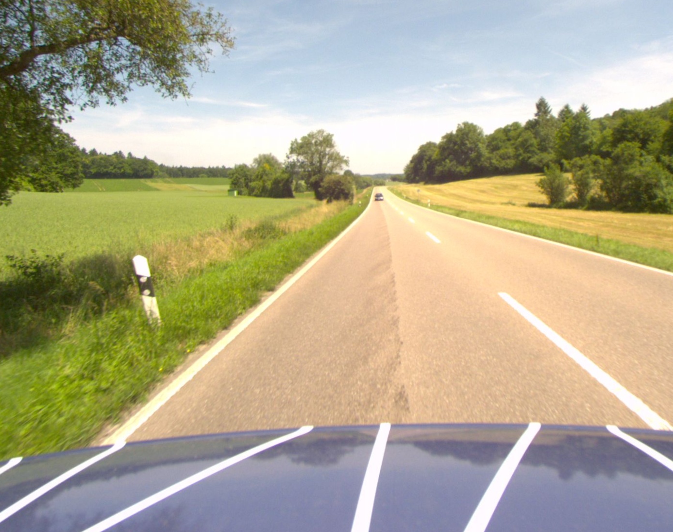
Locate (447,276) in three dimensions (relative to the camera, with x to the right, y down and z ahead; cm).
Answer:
(233, 19, 899)

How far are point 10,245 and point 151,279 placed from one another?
378 inches

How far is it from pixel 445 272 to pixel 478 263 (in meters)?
1.55

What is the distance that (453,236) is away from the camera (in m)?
17.0

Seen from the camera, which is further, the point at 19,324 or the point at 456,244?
the point at 456,244

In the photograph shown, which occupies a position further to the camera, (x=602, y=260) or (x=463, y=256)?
(x=463, y=256)

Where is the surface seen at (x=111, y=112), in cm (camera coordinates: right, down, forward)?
(-482, -336, 989)

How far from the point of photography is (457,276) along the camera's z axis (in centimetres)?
894

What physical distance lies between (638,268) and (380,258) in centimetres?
609

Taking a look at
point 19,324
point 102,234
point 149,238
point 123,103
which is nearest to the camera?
point 19,324

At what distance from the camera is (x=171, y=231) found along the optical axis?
86.6ft

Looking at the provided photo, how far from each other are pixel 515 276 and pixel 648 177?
49.4 m

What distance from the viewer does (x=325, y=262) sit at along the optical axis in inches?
460

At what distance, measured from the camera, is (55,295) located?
975 centimetres

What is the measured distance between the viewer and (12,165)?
640 centimetres

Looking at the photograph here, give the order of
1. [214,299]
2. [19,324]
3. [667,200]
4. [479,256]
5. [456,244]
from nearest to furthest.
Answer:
[214,299]
[19,324]
[479,256]
[456,244]
[667,200]

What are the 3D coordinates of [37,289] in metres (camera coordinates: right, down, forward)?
(-6.19, 0.41, 10.27)

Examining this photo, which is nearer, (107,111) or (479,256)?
(107,111)

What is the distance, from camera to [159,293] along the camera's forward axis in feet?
34.7

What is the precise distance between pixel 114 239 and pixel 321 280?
15.9m

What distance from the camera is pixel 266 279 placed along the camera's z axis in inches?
350

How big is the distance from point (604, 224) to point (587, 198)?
1060 inches

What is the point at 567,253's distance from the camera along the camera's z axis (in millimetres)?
11505
